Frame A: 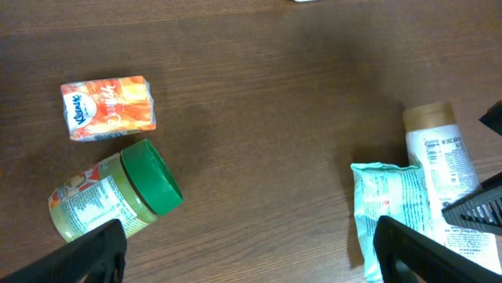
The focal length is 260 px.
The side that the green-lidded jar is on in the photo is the left.
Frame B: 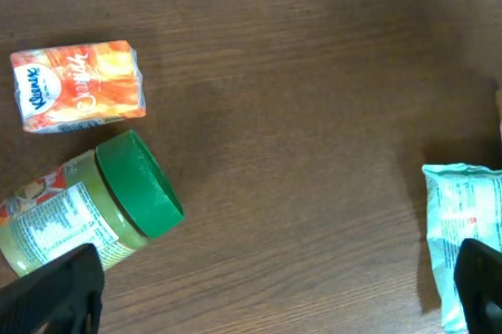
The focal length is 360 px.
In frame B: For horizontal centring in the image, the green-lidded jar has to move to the right.
